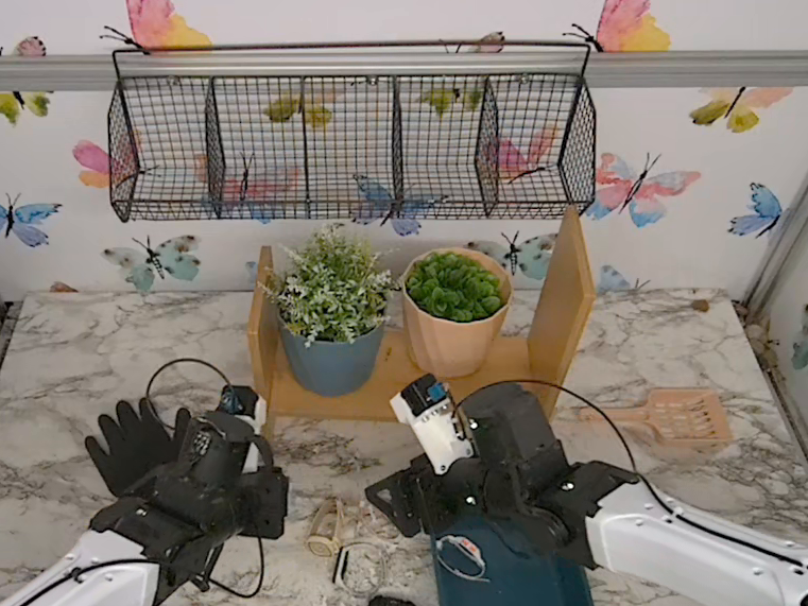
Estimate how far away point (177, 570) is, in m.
0.615
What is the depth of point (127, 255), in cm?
121.4
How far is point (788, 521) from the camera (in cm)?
100.0
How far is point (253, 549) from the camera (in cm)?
97.3
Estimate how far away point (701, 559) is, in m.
0.542
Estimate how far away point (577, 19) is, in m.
0.947
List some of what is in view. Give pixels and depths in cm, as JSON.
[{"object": "black digital watch", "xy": [393, 603], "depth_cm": 87.4}, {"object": "black and yellow work glove", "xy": [132, 448], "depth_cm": 105.4}, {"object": "green leafy plant", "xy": [329, 292], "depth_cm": 90.6}, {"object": "blue plant pot", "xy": [337, 368], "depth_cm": 104.4}, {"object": "green moss plant", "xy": [451, 286], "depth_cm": 98.1}]
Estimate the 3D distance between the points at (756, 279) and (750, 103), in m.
0.304
